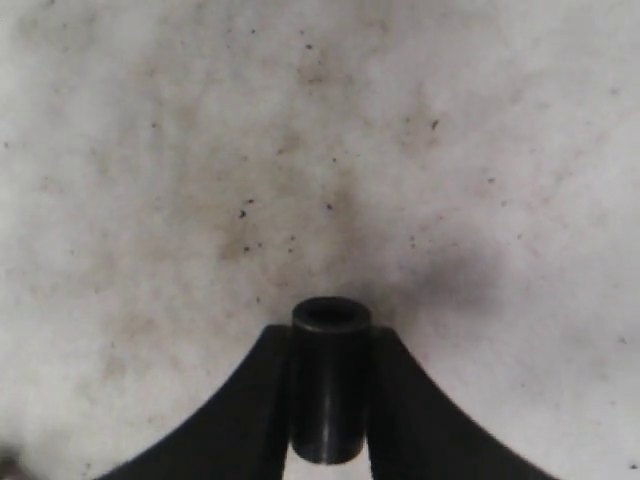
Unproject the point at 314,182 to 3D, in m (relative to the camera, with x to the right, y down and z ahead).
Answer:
(-0.002, -0.009, 0.118)

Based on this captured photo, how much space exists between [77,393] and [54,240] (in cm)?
4.4

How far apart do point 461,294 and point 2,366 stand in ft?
0.41

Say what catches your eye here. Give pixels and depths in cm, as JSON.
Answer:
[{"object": "sleeve", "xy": [330, 401], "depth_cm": 10.2}]

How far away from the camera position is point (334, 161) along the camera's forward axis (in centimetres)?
11.6

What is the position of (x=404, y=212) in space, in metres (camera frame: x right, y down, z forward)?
(0.020, -0.001, 0.118)

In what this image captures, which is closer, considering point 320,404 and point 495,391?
point 320,404

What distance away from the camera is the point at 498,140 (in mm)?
112

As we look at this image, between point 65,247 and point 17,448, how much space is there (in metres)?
0.07

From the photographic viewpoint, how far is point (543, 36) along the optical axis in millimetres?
105

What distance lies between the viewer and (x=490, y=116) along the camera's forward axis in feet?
0.36

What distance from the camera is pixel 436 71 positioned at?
10.9 centimetres

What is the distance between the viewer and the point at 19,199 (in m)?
0.12

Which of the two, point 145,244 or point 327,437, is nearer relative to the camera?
point 327,437

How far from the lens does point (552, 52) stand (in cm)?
10.6

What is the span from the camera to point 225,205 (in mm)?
121
